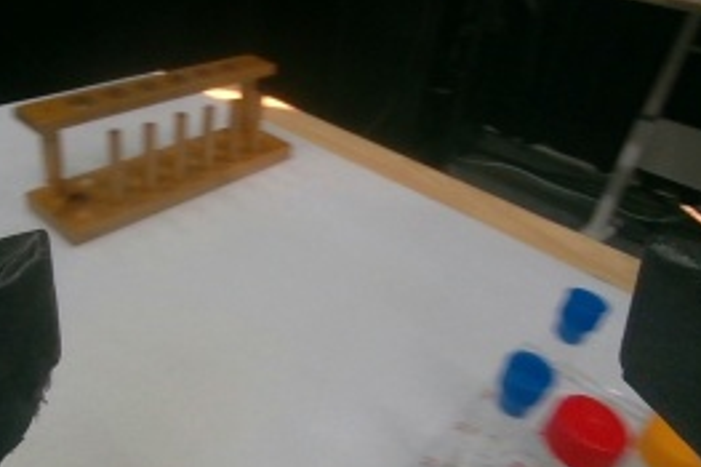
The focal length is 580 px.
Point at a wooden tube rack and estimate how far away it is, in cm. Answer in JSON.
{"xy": [102, 201], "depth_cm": 44.3}
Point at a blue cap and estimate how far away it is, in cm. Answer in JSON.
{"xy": [529, 374], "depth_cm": 19.0}
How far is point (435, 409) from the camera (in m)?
0.325
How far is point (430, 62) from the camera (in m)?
1.693
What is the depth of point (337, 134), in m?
0.679
